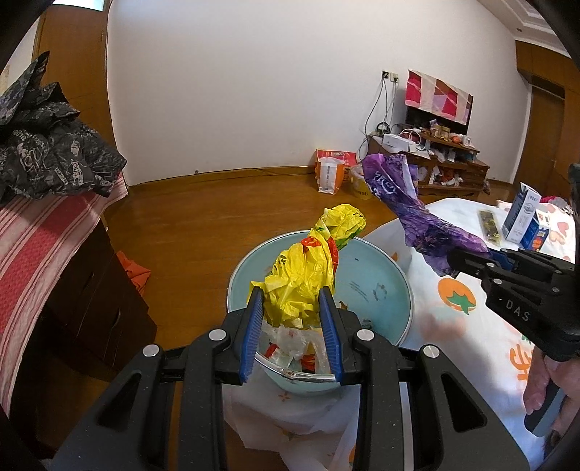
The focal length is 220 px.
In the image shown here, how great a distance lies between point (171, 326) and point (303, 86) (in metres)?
1.88

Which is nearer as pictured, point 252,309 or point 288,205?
point 252,309

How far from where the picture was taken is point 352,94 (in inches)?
62.51

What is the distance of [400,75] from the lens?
4.804ft

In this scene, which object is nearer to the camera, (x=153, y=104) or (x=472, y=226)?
(x=472, y=226)

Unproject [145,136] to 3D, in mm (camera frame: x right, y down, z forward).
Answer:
(-1305, -918, 1548)

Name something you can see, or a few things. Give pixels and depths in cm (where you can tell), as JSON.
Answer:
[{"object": "plain white wall", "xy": [253, 90], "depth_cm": 150.3}, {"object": "polished wooden floor", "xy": [203, 206], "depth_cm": 156.6}, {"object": "red striped cloth", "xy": [39, 238]}, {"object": "dark cabinet", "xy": [90, 296]}]

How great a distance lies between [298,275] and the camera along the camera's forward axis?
120 millimetres

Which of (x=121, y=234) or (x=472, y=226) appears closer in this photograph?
(x=472, y=226)

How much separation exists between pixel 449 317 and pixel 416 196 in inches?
5.52

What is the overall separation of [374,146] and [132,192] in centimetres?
235.3

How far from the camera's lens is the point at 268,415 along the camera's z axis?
0.966ft

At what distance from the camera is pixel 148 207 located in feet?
5.14

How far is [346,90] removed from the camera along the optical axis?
1.56 meters

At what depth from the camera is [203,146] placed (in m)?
1.75

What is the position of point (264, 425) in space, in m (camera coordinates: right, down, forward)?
(-0.046, 0.336, 0.294)

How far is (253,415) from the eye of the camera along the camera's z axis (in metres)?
0.30

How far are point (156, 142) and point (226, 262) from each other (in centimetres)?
140.3
